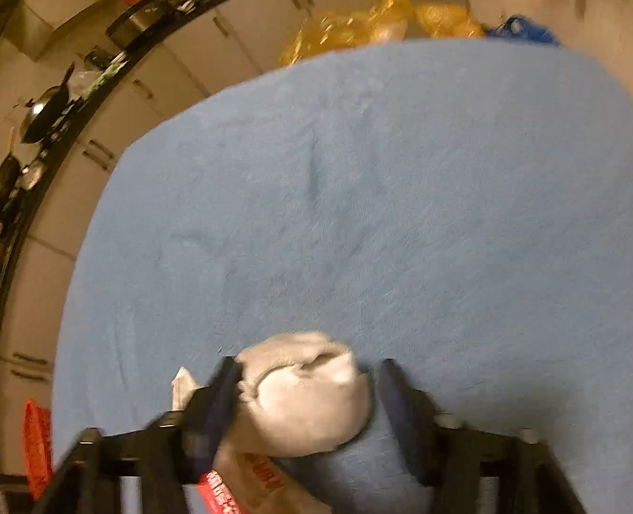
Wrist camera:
direct distance the crumpled white-and-red wrapper at (281,512)–the spot at pixel (395,346): 9.5 centimeters.
viewer distance to the crumpled white-and-red wrapper at (281,512): 8.2 centimeters.
distance between the spot at pixel (376,241) and the spot at pixel (424,161): 6.7 centimeters.
sensor-to-spot at pixel (376,241) distance: 16.4 centimeters.
Euclidean distance the spot at pixel (465,441) to the spot at pixel (541,307): 10.0 centimeters.
camera range gap the spot at pixel (196,342) over the spot at pixel (465,441): 12.0 centimeters.
straight-line distance the spot at pixel (196,342) to the spot at pixel (389,108): 22.8 centimeters.
the spot at pixel (541,307)-the spot at pixel (424,161) closer to camera: The spot at pixel (541,307).
